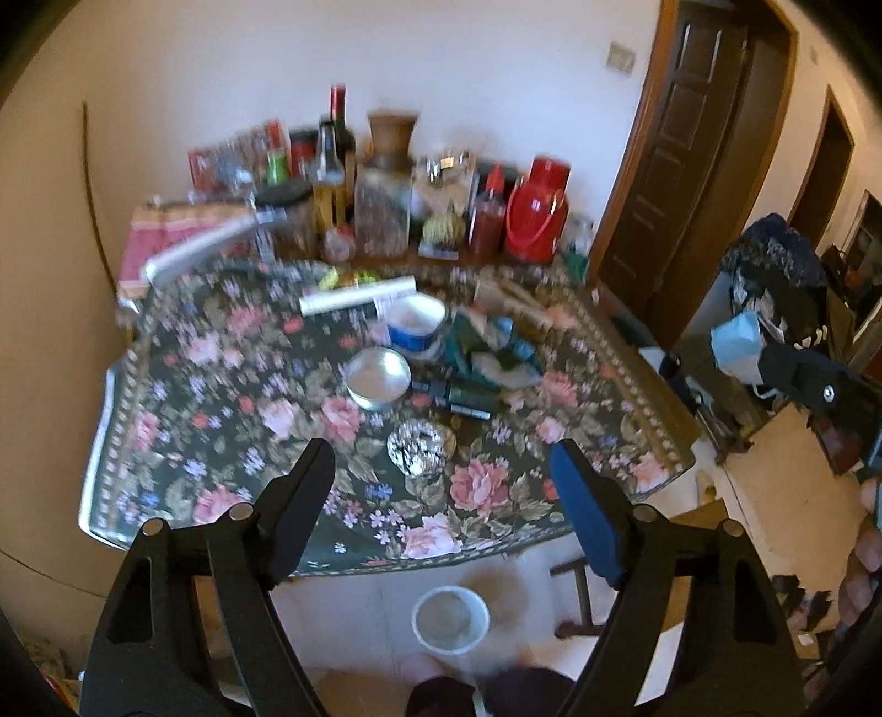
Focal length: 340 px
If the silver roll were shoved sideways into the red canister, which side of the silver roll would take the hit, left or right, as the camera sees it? right
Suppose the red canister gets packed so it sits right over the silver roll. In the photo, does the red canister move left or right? left
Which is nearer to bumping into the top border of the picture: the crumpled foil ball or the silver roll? the silver roll
